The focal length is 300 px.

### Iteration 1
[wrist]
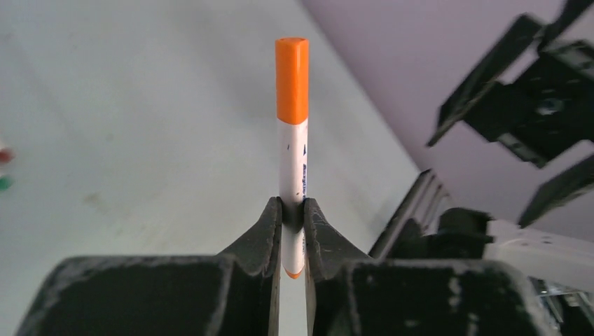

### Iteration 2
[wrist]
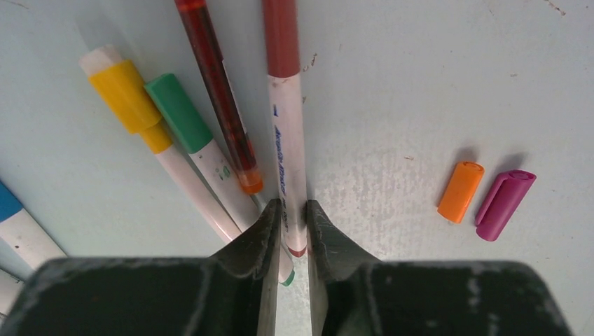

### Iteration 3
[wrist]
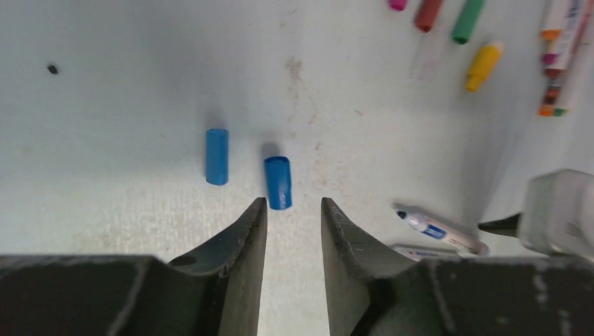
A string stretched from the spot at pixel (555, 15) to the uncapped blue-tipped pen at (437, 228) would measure 21 centimetres.
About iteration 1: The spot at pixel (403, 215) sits 59 centimetres from the camera.
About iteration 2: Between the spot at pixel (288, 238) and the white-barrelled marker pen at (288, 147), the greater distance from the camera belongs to the spot at pixel (288, 238).
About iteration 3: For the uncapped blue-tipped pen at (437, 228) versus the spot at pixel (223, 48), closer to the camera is the spot at pixel (223, 48).
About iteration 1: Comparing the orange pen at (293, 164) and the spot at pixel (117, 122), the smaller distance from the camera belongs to the orange pen at (293, 164).
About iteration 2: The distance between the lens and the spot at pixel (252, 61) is 12 centimetres.
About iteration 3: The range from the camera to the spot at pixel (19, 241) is 15 centimetres.
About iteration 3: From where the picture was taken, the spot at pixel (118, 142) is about 15 centimetres away.
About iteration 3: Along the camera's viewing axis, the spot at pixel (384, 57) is 20 centimetres out.
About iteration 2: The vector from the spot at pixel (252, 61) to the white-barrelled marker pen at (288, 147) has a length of 4 centimetres.
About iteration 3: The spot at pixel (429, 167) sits 25 centimetres from the camera.
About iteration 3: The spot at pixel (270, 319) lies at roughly 22 centimetres from the camera.
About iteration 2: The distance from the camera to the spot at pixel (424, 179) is 15 centimetres.
